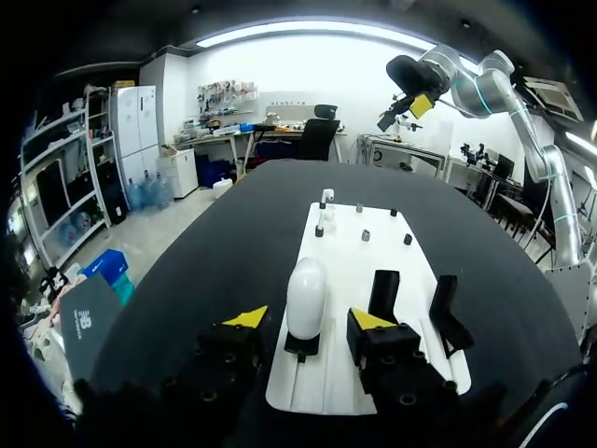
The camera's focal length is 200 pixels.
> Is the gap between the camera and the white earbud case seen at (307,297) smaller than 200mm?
yes
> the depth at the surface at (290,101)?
245.5cm
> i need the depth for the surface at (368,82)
217.9cm
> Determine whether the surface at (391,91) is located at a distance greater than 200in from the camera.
no
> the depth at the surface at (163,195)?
193.3cm
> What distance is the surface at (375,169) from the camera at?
61.2cm
